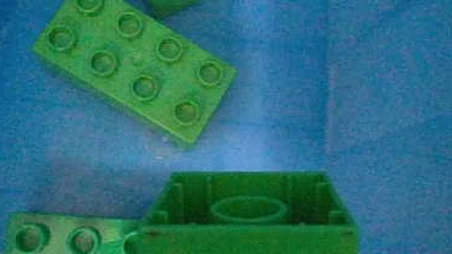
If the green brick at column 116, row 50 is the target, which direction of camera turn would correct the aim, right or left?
left
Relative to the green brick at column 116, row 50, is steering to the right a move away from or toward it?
away from
